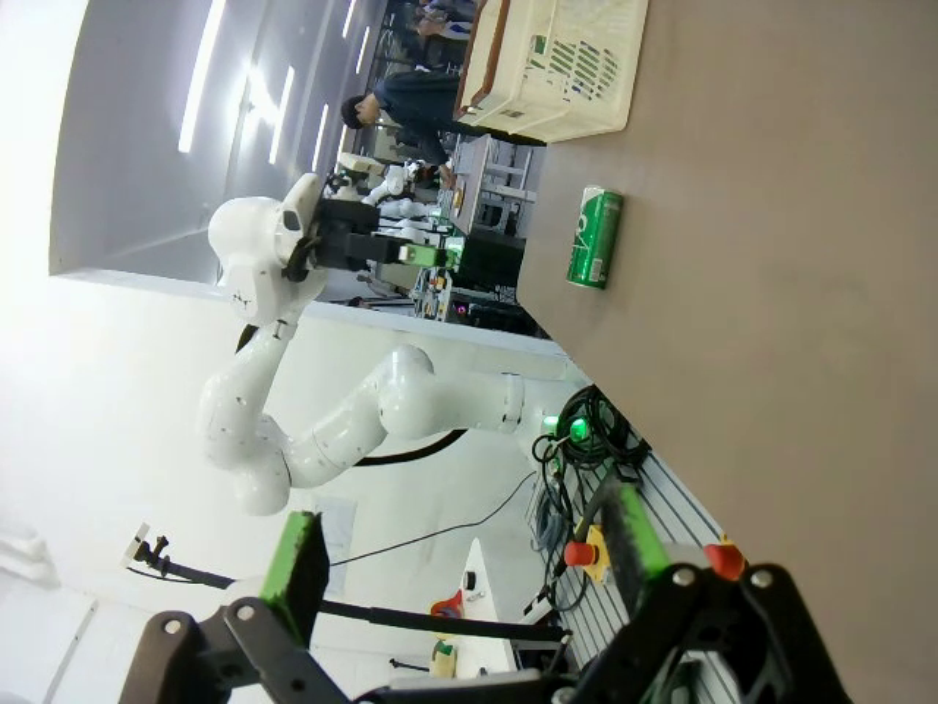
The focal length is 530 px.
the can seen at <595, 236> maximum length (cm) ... 13.2
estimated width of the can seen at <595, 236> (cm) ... 5.7
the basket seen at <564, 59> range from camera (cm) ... 62.1
